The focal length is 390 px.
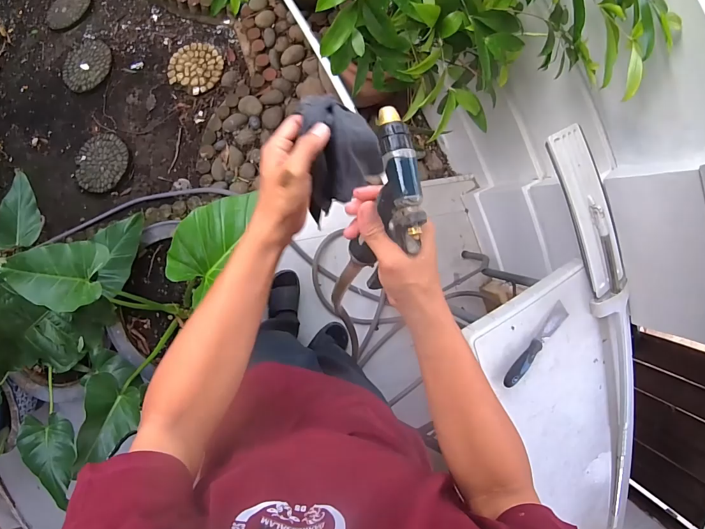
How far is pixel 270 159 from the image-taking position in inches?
14.34

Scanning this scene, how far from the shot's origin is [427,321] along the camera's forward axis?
35.5cm

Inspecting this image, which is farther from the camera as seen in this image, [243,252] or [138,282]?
[138,282]

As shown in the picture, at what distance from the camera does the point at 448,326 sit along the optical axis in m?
0.356

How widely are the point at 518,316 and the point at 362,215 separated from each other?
47.4cm

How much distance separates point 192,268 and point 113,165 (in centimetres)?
109.7

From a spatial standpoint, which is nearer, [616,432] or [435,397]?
[435,397]

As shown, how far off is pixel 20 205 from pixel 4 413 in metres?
0.690

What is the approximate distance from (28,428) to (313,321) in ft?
3.103

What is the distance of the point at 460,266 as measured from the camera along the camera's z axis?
1.375 m

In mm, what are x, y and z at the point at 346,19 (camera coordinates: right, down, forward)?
(2, -391, 543)

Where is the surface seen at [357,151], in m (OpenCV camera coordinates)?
(0.007, -0.118, 0.400)

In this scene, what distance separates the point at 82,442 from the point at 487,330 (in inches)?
32.84

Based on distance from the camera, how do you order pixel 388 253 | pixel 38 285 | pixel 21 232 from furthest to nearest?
pixel 21 232, pixel 38 285, pixel 388 253

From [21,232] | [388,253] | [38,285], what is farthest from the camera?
[21,232]

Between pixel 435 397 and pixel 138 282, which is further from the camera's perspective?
pixel 138 282

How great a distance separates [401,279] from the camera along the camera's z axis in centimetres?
34.7

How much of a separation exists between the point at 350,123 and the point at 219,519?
0.367 meters

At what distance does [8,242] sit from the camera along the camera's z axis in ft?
2.327

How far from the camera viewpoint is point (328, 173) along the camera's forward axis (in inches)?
16.03

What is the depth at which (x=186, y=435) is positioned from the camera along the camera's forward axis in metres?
0.321

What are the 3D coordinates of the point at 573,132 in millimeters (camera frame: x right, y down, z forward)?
(439, -249, 647)

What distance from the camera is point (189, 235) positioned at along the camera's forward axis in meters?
0.598
